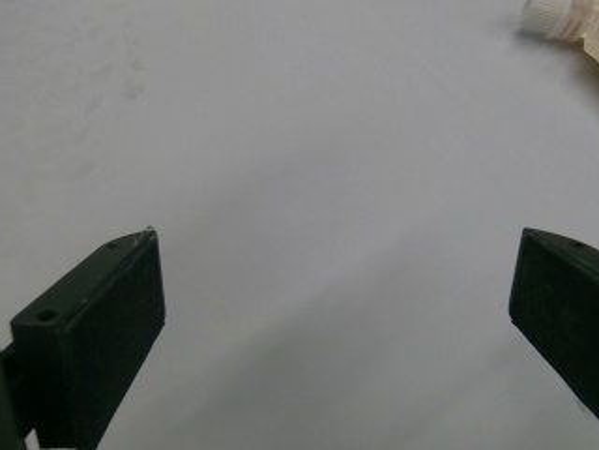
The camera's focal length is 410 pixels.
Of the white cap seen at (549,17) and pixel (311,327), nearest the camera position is pixel (311,327).
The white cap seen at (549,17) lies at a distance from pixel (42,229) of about 25.4 cm.
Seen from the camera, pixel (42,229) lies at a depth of 17.6 cm.
